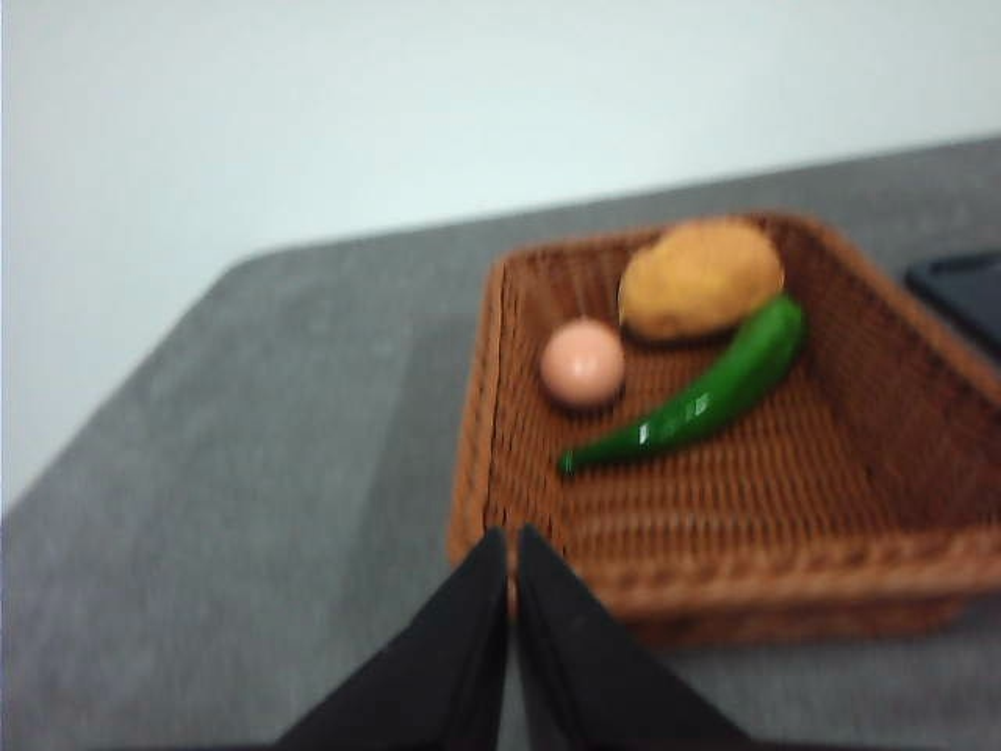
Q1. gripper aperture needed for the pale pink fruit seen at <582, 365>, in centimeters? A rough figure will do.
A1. Probably around 4 cm.

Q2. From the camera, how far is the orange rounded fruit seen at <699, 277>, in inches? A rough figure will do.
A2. Depth: 15 in.

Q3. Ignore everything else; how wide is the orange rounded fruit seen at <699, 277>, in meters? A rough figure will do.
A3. Around 0.09 m, I'd say.

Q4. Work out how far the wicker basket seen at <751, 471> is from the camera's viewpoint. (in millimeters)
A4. Estimated at 315 mm.

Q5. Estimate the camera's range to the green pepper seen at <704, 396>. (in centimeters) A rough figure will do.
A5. 32 cm.

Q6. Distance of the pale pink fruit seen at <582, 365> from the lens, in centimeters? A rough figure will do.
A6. It's 35 cm away.

